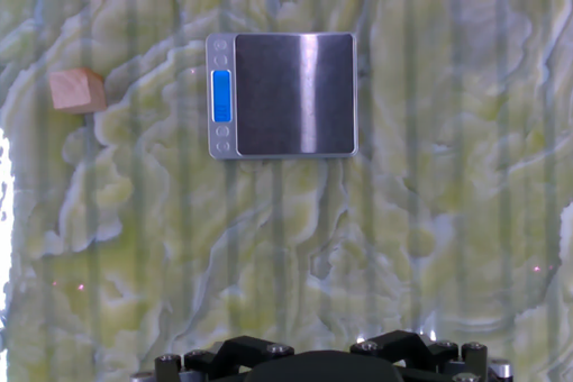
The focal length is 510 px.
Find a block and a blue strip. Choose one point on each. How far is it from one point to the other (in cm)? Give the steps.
Block: at (78, 83), depth ≈ 41.2 cm
Blue strip: at (220, 74), depth ≈ 43.2 cm
Offset in the image plane ≈ 11.2 cm
Depth offset = 43.2 - 41.2 = 2.0 cm
Straight-line distance = √(offset in the image plane² + depth offset²) = √(11.2² + 2.0²) = 11.4 cm
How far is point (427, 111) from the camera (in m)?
0.45
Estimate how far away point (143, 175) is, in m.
0.44
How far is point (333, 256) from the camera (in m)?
0.45
